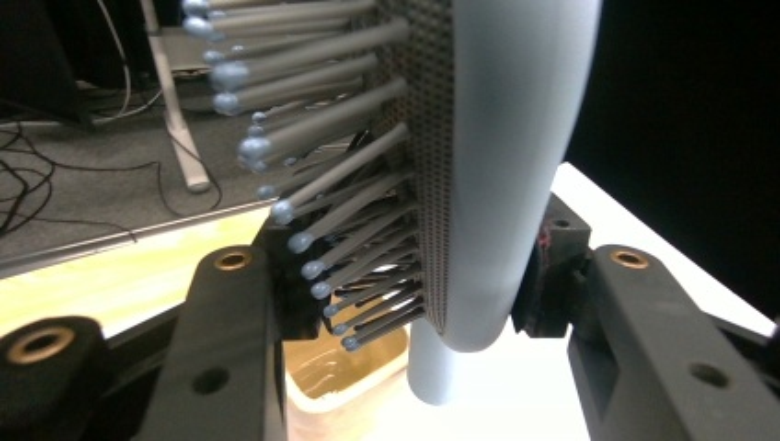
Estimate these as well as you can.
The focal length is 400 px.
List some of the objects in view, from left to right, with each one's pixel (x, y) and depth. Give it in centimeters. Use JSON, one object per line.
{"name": "black computer monitor", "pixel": [35, 72], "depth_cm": 120.4}
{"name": "black cable", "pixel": [89, 94], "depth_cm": 155.6}
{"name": "yellow plastic container", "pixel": [333, 392], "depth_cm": 30.7}

